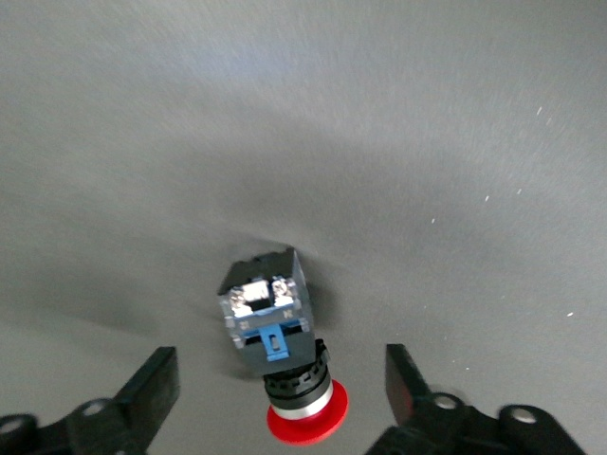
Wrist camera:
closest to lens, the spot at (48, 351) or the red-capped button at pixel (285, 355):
red-capped button at pixel (285, 355)
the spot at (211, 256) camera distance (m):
0.169
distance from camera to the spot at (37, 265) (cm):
16.7
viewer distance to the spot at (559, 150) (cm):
15.7
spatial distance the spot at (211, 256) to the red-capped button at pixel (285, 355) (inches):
2.2
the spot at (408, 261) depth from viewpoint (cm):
17.4
